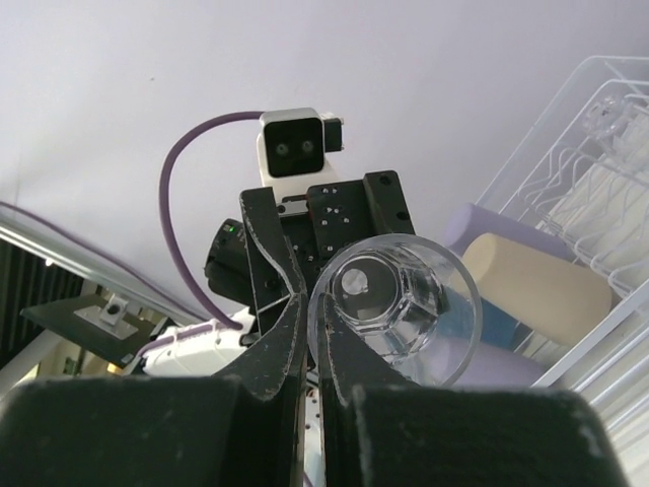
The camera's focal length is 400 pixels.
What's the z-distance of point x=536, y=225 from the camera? Depth: 22.8 inches.
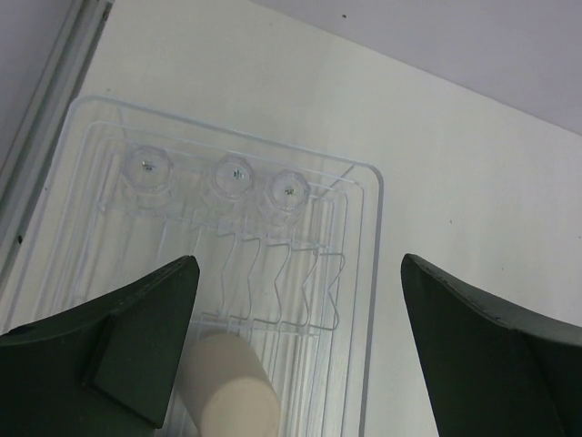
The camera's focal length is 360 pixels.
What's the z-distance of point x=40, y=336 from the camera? Depth: 2.7 inches.
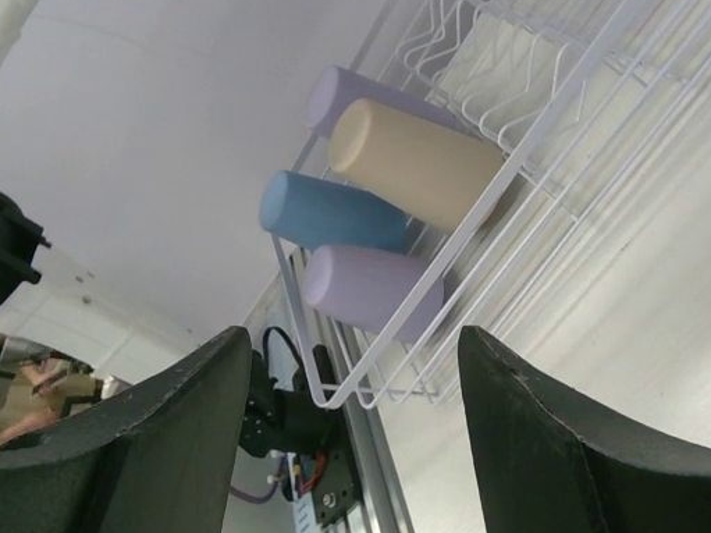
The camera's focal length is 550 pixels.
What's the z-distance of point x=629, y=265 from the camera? Depth: 14.0 inches.
